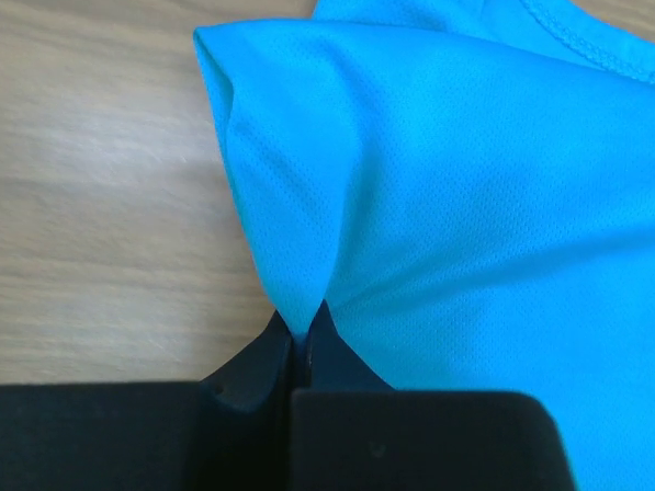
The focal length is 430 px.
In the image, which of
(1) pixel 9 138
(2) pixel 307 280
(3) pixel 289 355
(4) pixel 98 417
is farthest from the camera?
(1) pixel 9 138

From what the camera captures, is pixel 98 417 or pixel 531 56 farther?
pixel 531 56

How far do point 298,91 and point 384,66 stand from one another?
28 mm

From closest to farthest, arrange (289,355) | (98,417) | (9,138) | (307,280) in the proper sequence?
(98,417), (289,355), (307,280), (9,138)

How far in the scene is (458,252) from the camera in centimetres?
14.4

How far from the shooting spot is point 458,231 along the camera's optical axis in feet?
0.467

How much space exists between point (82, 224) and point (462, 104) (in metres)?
0.134

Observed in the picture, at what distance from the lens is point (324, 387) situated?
0.247ft

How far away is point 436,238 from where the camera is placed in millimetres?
142

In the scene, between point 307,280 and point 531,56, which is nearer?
point 307,280

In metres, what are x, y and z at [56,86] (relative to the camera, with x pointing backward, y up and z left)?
(-0.141, 0.053, 0.090)

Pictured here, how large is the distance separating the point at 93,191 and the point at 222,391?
0.105 m

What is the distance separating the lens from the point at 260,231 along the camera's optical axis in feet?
0.400

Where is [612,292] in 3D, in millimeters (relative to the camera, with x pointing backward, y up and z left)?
(-151, -16, -101)

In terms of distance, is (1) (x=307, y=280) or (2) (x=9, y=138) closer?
(1) (x=307, y=280)

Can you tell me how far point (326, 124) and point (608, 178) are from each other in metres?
0.099

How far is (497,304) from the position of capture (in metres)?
0.146

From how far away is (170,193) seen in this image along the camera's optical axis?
0.487ft

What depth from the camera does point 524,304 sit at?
0.147 metres

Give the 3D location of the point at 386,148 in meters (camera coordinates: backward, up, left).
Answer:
(-0.136, 0.030, -0.019)

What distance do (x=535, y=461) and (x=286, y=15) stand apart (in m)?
0.152

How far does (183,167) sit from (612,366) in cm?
16.7

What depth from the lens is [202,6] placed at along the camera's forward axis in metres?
0.143
